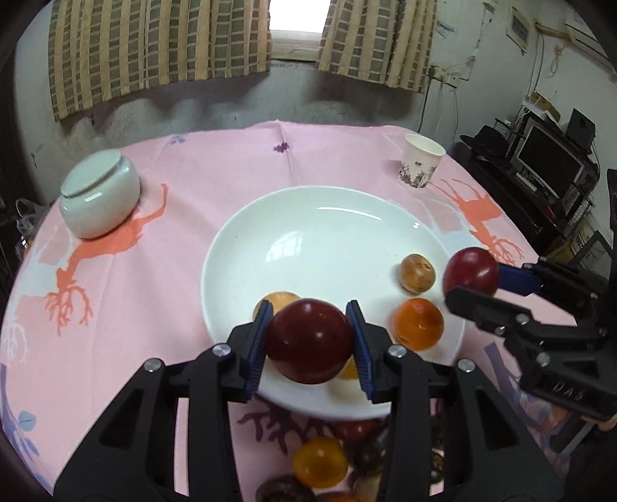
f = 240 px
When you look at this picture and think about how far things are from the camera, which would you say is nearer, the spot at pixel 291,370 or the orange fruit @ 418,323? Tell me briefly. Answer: The spot at pixel 291,370 sits closer.
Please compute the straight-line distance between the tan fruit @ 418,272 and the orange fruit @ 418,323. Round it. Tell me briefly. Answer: It's about 6 centimeters.
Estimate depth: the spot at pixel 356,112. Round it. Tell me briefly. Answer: About 91 centimeters.
